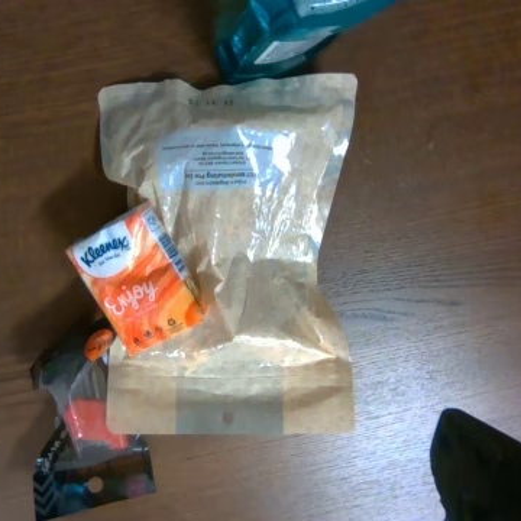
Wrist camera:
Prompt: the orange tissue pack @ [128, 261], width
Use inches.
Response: 2

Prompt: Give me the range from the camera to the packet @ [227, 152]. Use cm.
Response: 26

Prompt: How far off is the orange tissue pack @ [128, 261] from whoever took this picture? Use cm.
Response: 26

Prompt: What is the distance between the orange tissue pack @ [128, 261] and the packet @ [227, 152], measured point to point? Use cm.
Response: 8

